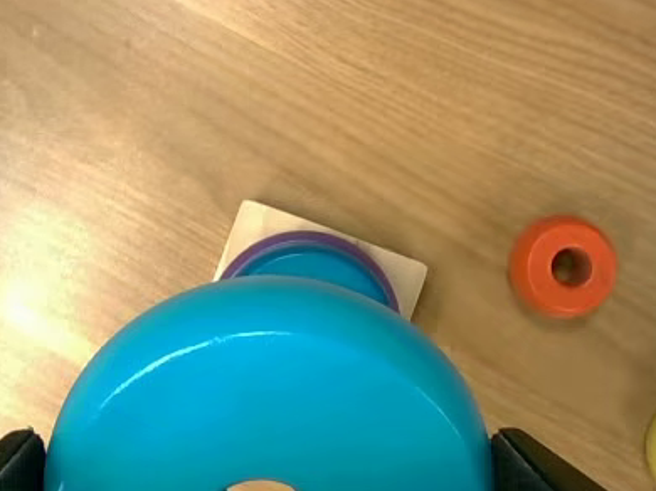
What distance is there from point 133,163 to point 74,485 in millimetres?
226

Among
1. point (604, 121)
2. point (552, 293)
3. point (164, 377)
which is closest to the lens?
point (164, 377)

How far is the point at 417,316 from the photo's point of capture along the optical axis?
0.984 ft

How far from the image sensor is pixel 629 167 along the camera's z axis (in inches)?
12.03

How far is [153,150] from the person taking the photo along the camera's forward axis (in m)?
0.29

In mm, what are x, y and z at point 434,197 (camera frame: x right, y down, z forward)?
(47, -22, 299)

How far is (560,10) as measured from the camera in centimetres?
30.2

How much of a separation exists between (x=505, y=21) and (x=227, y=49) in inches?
4.96

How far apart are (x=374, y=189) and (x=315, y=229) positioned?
39mm

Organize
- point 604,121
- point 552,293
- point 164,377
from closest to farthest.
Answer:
point 164,377 < point 552,293 < point 604,121

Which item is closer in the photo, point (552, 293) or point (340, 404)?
point (340, 404)

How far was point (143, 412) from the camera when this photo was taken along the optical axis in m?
0.08

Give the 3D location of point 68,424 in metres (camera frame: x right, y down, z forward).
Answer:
(-0.034, 0.023, 0.083)

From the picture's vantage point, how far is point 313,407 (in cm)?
8.2

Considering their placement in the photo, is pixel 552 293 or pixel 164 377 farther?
pixel 552 293

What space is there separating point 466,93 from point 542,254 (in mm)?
79

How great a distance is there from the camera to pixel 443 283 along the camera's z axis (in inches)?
11.83

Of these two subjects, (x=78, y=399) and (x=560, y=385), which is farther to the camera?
(x=560, y=385)

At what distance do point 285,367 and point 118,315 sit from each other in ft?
0.75

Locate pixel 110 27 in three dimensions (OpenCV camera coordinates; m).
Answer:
(-0.099, -0.100, 0.288)

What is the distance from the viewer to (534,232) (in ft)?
0.94

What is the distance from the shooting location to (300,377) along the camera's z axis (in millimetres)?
81

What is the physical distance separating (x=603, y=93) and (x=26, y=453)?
291 millimetres
